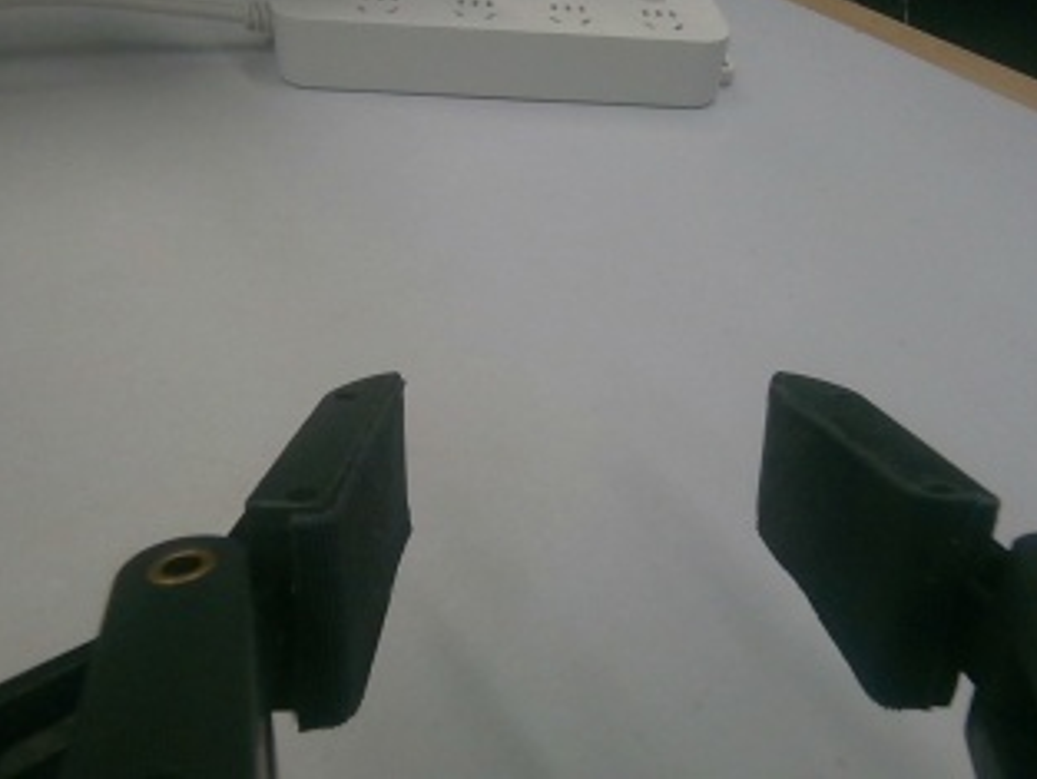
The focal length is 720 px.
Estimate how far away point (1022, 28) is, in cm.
149.1
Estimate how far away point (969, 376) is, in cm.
22.6
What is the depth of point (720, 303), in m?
0.240
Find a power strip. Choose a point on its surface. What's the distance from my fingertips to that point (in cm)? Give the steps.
Where the fingertips would meet: at (565, 422), depth ≈ 11.2 cm
Power strip: at (584, 41), depth ≈ 30.8 cm
Ahead = object depth - fingertip depth = 30.8 - 11.2 = 19.6 cm
Right of the fingertips ≈ 2.4 cm
Down from the fingertips ≈ -15.2 cm
Total distance = √(ahead² + right² + down²) = √(19.6² + 2.4² + (-15.2)²) = 24.9 cm
